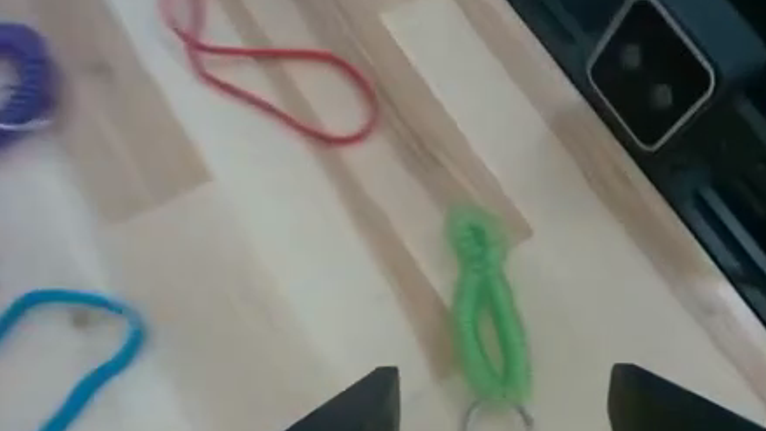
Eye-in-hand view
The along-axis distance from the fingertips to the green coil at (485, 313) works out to 0.083 meters.
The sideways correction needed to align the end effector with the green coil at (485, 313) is 0.002 meters to the left.
